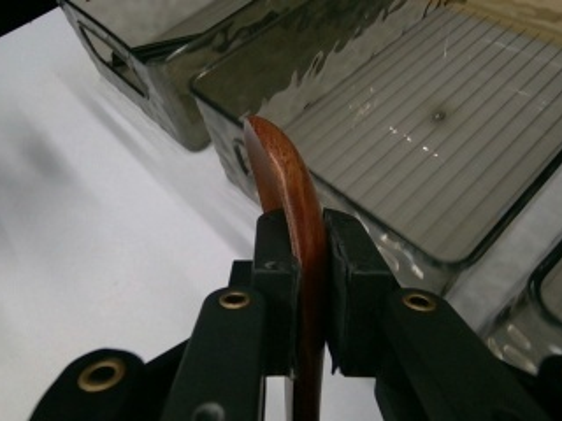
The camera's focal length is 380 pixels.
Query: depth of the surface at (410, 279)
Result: 151 mm.
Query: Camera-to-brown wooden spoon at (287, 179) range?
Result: 85 mm.
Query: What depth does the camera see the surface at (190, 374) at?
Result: 49 mm.
